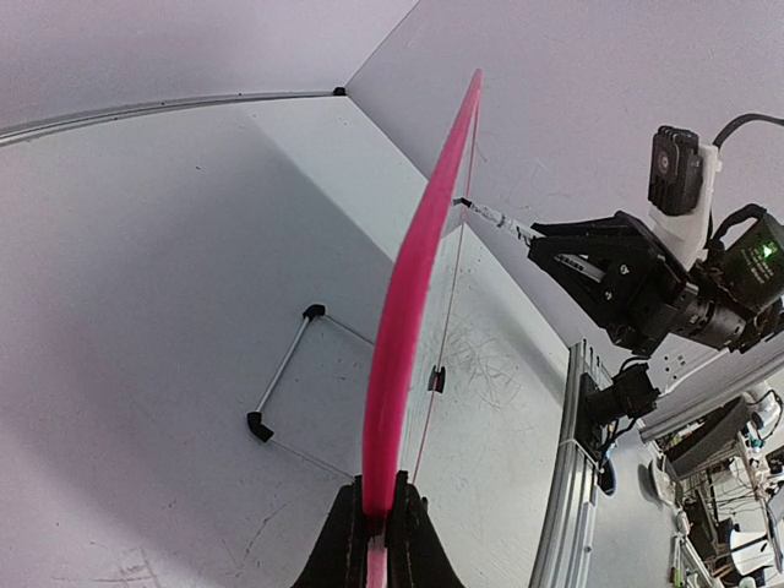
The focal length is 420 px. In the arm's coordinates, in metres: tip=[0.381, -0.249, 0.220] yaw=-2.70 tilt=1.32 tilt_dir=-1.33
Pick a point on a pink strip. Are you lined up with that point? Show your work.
Pink strip: at (404, 306)
Where the gripper would land if it went straight down: (182, 555)
Error right in the picture: about -0.030 m (as if seen from straight overhead; perspective puts the point's pixel right of the landing spot)
Error up in the picture: about 0.014 m
Picture right, in the arm's axes = (cos(yaw), sin(yaw)) = (cos(-2.70), sin(-2.70)) = (-0.904, -0.427)
Picture up, in the arm's axes = (-sin(yaw), cos(yaw)) = (0.427, -0.904)
Move = error right * picture right + error up * picture up = -0.030 * (-0.904, -0.427) + 0.014 * (0.427, -0.904) = (0.033, 0.000) m
Target = tip + move = (0.381, -0.249) + (0.033, 0.000) = (0.414, -0.249) m
Distance to move = sqrt(0.033^2 + 0.000^2) = 0.033 m
Lined up (within 0.02 m)? 0.033 >= 0.02, so no
